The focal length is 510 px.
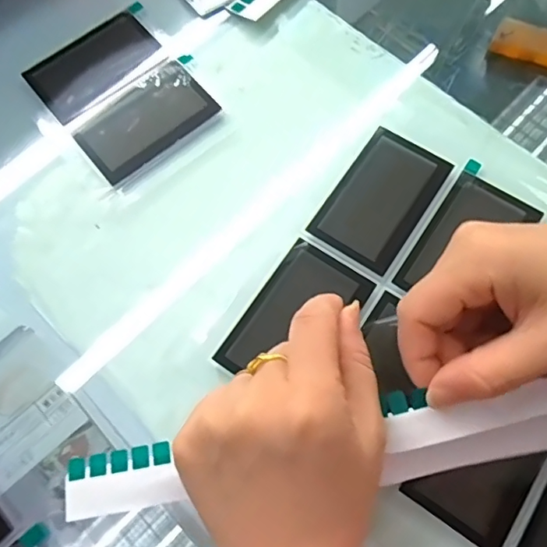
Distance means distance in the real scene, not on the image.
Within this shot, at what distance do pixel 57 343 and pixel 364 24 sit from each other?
0.941 ft

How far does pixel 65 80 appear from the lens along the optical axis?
0.339 metres

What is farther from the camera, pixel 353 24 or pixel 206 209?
pixel 353 24

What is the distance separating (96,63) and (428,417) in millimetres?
303

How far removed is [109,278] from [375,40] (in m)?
0.236

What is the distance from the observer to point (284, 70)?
339 millimetres

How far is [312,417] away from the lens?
0.175 metres

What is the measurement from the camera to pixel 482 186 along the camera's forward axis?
0.301 metres

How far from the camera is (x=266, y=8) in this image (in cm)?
35.3

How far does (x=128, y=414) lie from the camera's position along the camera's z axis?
0.270 m

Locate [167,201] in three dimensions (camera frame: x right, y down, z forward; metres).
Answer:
(-0.065, -0.044, 0.311)

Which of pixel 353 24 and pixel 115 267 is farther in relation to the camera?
pixel 353 24

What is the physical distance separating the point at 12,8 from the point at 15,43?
0.033m

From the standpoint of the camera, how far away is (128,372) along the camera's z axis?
277 millimetres

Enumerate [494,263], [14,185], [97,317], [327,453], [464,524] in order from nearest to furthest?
[327,453] → [494,263] → [464,524] → [97,317] → [14,185]

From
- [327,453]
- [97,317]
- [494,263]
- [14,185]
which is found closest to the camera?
[327,453]

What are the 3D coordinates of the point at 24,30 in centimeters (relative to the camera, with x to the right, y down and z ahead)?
(-17.4, -16.9, 35.5)

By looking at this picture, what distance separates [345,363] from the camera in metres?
0.213

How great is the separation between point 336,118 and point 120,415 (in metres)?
0.221

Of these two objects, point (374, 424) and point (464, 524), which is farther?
point (464, 524)

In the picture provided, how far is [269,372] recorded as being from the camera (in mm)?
195

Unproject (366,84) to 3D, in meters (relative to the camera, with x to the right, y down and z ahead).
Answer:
(0.061, -0.124, 0.333)

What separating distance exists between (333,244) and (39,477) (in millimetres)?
199
